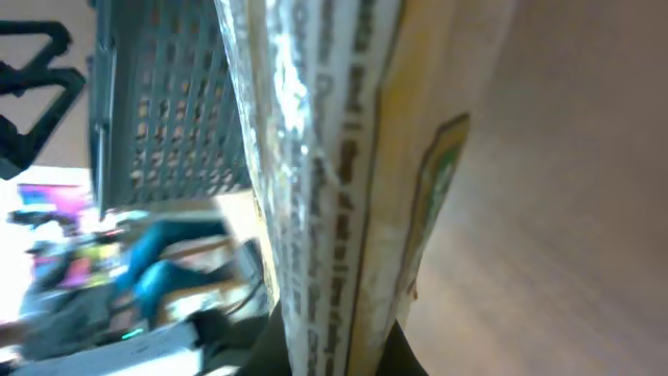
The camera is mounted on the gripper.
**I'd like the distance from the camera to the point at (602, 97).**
It's 25.8cm away.

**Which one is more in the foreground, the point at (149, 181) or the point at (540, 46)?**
Closer: the point at (540, 46)

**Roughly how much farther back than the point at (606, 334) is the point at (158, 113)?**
Roughly 19.8cm farther from the camera.

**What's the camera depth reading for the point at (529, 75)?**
Roughly 29.9cm.

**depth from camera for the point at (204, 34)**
Roughly 43.3cm.

